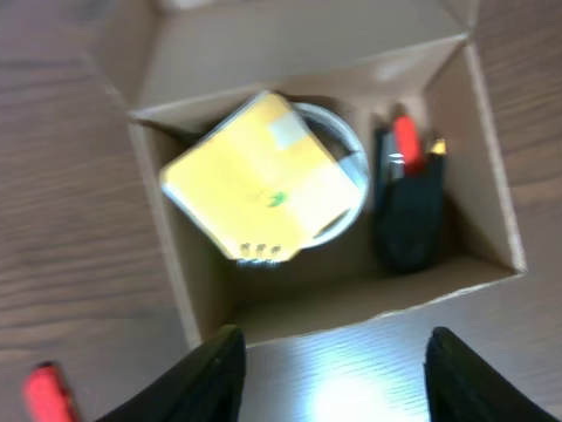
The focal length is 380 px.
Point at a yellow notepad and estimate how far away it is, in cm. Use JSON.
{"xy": [261, 186], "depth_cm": 20.6}
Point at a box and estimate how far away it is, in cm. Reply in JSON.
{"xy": [365, 58], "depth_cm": 21.4}
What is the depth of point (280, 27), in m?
0.255
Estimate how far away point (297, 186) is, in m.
0.206
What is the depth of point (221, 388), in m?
0.080
